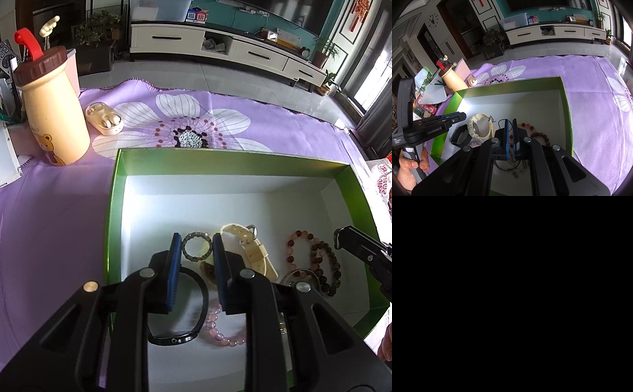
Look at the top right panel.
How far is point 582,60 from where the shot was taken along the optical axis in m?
0.250

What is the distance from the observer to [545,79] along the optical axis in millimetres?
159

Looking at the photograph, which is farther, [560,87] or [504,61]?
[504,61]

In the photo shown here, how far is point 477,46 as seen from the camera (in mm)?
2699

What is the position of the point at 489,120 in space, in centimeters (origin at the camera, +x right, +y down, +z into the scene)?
(-4.8, 4.9, 19.9)

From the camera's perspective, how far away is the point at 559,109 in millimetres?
176

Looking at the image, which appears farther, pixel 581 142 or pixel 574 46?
pixel 574 46

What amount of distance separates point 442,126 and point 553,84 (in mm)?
209

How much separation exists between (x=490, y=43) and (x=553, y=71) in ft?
5.686

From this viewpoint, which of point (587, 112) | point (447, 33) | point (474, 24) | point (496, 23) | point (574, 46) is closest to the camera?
point (587, 112)

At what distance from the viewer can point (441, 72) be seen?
0.873ft

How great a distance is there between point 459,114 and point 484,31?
208.6 cm

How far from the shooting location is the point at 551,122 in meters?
0.171

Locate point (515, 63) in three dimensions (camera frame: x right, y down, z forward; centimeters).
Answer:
(1.9, -14.0, 35.8)

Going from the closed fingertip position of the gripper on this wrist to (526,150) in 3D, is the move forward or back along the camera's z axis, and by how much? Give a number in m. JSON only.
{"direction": "back", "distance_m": 0.059}

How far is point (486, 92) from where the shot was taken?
21.8cm

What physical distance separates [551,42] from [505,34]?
2.782 feet

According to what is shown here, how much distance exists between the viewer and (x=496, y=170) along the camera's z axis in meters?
0.143

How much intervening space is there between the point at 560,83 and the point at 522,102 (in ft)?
0.354

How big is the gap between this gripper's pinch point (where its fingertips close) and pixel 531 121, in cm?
7.5

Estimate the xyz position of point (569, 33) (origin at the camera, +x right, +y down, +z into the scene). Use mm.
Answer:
(999, -1100, 1053)

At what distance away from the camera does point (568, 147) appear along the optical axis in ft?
0.287

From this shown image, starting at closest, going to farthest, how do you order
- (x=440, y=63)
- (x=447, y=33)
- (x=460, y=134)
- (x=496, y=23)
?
(x=460, y=134) < (x=440, y=63) < (x=496, y=23) < (x=447, y=33)

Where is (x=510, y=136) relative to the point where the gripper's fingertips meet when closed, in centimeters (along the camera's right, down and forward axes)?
(-0.2, 4.2, 5.1)

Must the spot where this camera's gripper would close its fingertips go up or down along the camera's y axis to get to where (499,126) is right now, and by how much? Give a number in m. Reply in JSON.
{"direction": "down", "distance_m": 0.028}

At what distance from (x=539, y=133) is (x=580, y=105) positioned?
0.115m
